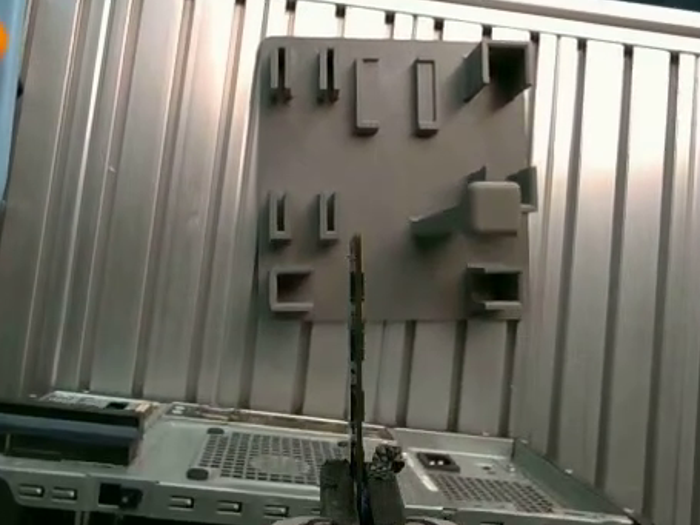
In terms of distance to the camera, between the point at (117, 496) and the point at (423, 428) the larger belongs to the point at (423, 428).
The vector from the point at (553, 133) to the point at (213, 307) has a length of 0.298m.
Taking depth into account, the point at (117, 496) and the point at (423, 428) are 0.249m apart.
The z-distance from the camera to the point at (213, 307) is 0.453m.
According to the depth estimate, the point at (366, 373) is 0.466m from the camera.
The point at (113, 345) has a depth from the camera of 0.443m.
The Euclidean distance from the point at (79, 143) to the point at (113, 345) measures 0.153m.
